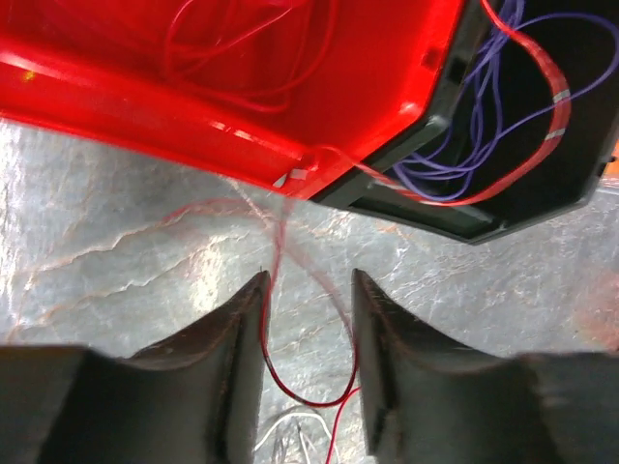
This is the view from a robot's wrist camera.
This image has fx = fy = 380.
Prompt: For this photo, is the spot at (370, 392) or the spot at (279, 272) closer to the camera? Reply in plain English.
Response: Of the spot at (370, 392) and the spot at (279, 272), the shallower in depth is the spot at (370, 392).

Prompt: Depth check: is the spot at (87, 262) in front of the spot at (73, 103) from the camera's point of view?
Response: Nope.

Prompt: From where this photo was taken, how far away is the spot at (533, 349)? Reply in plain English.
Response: The depth of the spot at (533, 349) is 37.4 centimeters.

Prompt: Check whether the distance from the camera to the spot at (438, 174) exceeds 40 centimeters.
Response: Nope.

